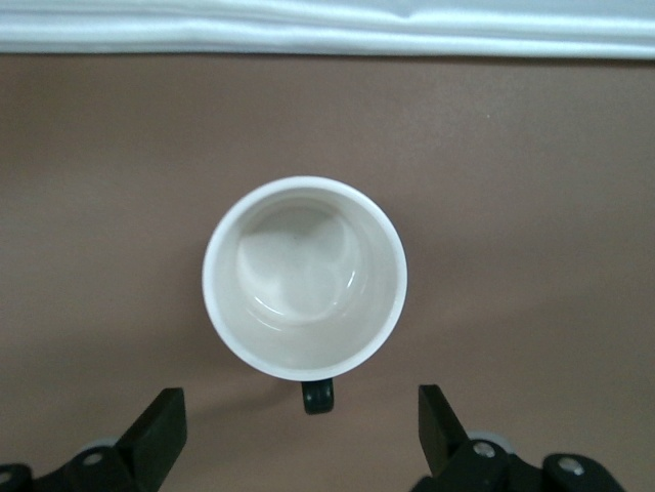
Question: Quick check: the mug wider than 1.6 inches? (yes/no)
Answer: Yes

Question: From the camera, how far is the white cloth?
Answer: Approx. 10.3 inches

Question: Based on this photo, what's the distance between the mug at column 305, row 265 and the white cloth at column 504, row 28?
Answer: Approx. 8.1 inches

